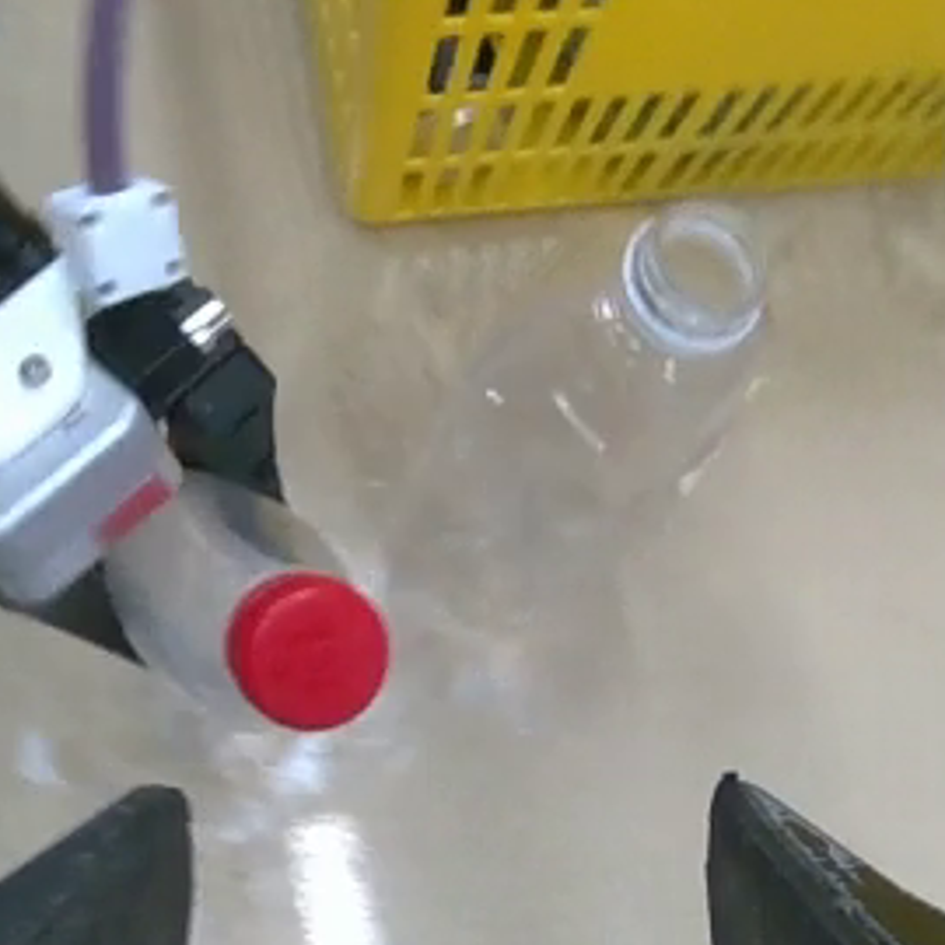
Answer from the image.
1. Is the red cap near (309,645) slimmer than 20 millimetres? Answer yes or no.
No.
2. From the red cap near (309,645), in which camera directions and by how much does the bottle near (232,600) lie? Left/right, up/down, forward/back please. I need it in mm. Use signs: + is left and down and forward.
[20, -10, 25]
